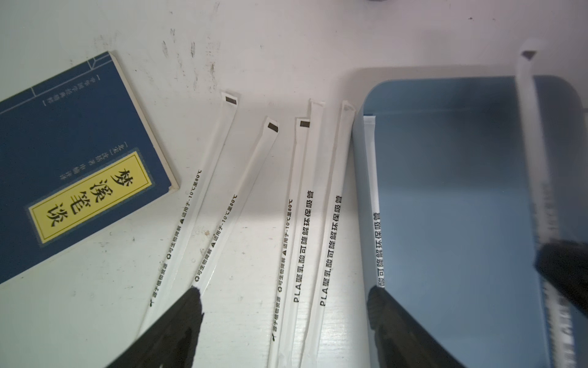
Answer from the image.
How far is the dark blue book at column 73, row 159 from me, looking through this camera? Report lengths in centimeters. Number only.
17.0
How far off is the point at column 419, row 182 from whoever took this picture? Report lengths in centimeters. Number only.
19.3
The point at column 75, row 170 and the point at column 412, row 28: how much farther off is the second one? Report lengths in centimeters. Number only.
4.1
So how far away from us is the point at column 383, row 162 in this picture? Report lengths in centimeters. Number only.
19.3
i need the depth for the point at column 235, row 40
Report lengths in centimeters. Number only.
19.6
